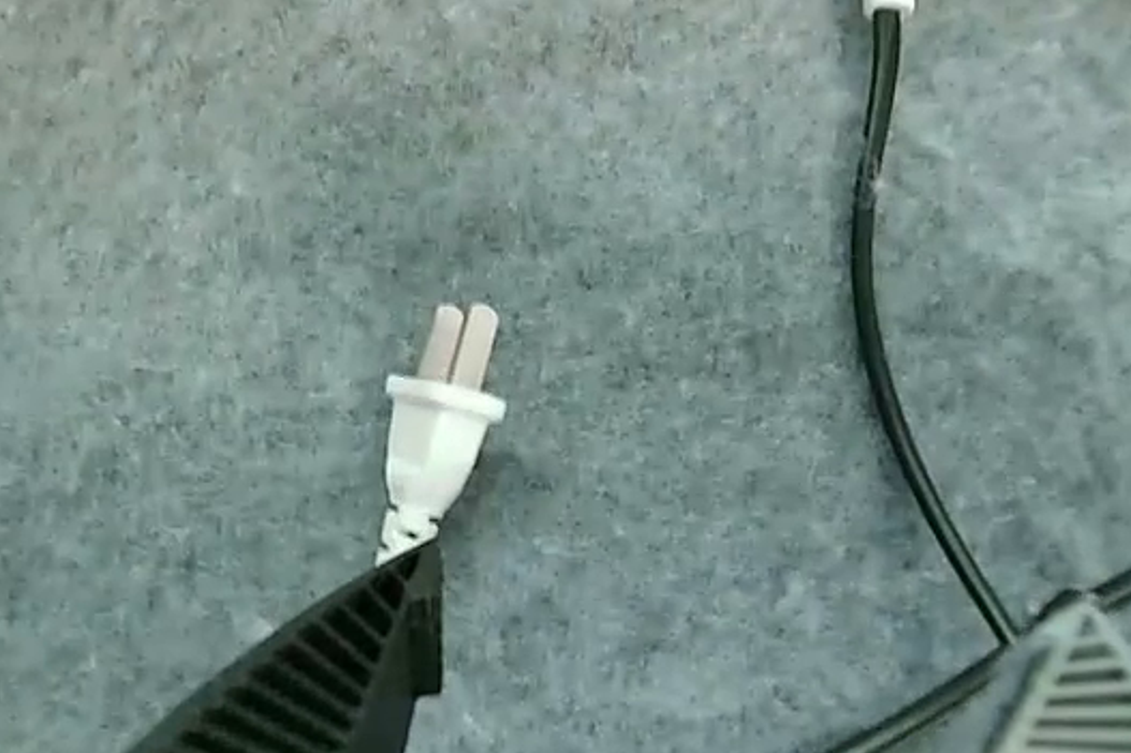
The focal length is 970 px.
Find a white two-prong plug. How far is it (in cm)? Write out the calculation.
Pixel: (443, 415)
Edge pixels: (438, 525), (451, 307)
Size in pixels = √((451 − 438)² + (525 − 307)²) = 218 px
Real size ≈ 4.0 cm
Depth = focal length × real size ÷ size in pixels = 970 × 4.0 ÷ 218 = 17.8 cm
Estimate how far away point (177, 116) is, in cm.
20.4
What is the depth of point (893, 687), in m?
0.17
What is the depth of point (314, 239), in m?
0.20
